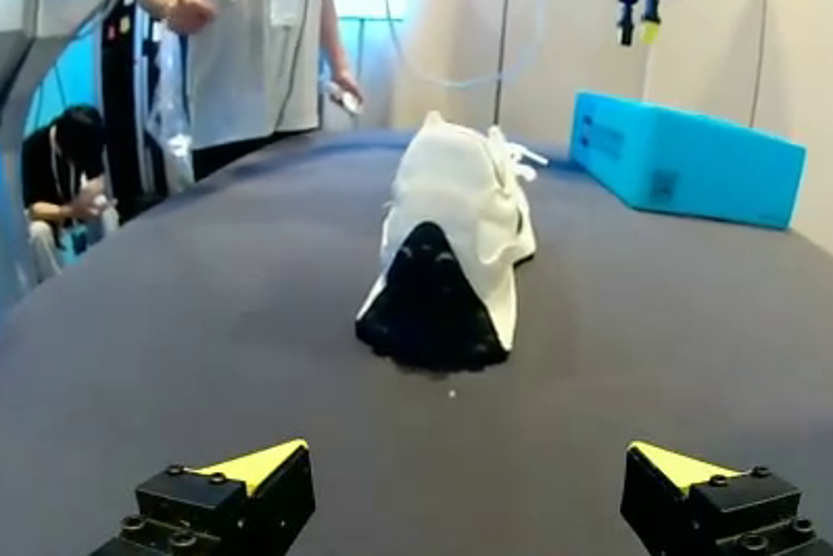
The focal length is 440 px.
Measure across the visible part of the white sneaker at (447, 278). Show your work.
Actual size ≈ 12.7 cm
Edges: (425, 366), (484, 133)
Size in pixels = √((484 − 425)² + (366 − 133)²) = 240 px
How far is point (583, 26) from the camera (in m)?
1.692
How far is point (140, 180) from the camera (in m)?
2.162
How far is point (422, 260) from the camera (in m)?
0.207
